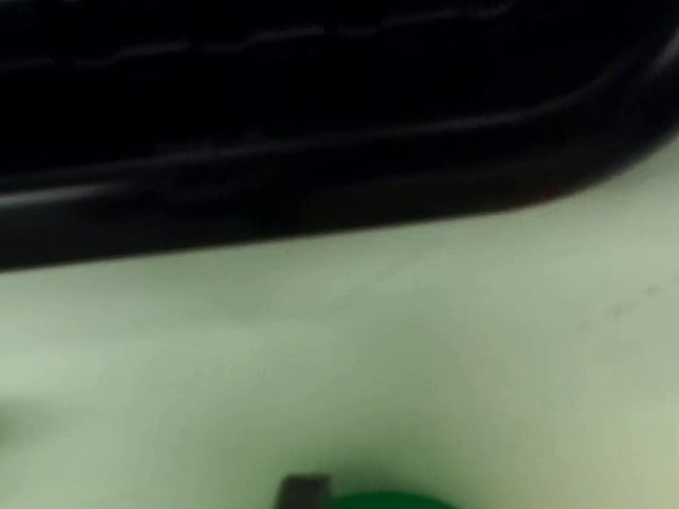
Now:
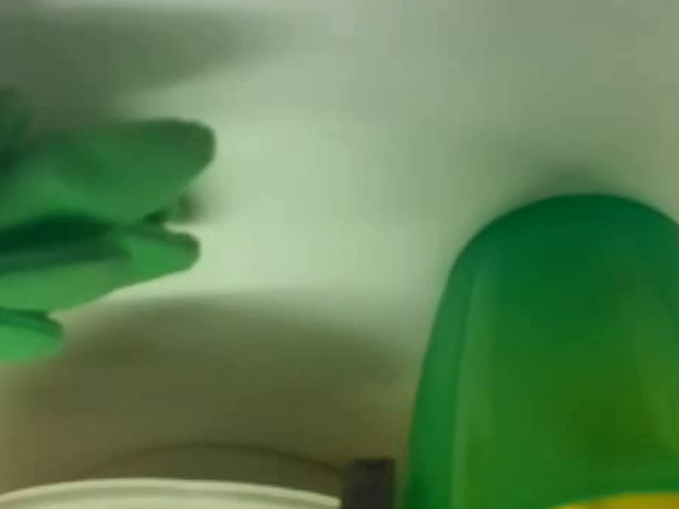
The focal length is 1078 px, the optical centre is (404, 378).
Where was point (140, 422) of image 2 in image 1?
out of view
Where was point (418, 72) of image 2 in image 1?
[200, 435]
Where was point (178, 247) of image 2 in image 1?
out of view
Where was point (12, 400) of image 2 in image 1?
out of view
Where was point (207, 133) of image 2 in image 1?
out of view
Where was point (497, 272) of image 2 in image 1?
out of view
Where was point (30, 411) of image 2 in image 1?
out of view
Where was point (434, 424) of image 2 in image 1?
out of view
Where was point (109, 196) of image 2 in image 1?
out of view
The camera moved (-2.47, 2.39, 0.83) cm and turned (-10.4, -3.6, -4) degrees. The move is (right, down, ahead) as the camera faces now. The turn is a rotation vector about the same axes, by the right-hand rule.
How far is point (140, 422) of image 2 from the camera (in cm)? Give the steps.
Match in image 1: out of view, so can't triangulate
Depth ≈ 24.0 cm
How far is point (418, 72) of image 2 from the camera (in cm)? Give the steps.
Match in image 1: (200, 435)
Lens distortion: small
With the camera's turn undone = (200, 435) rotated by (10.4, 3.6, 4) degrees = (272, 227)
Disparity in y = 227 − 72 = 155 px
Pixels from centre = 227 − 378 = -151 px
Depth = (focal length × move down − pixels from centre × move ahead) / disparity = (1078 × 2.39 − (-151) × 0.83) / 155 = (2576.42 − (-125.33)) / 155 = 2701.75 / 155 = 17.4 cm
